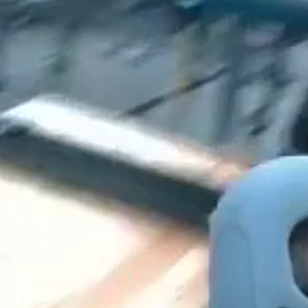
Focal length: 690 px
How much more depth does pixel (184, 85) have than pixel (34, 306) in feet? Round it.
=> About 10 ft further away.
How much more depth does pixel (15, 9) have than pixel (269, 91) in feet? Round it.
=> About 2 ft further away.
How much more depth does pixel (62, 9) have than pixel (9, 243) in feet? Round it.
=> About 11 ft further away.
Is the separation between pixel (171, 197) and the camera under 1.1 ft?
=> no
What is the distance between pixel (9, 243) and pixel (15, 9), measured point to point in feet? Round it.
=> Roughly 12 ft.
